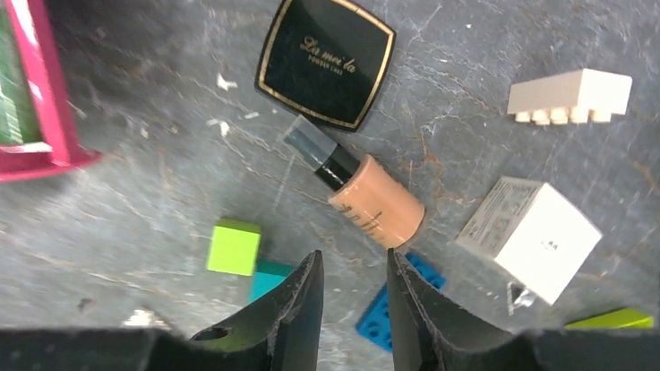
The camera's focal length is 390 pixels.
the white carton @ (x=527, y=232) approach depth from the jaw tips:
0.054 m
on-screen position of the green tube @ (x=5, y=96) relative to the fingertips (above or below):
above
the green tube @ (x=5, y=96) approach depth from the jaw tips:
0.033 m
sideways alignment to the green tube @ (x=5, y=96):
left 0.119 m
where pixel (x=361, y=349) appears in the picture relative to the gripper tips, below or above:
below
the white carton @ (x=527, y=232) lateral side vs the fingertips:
right
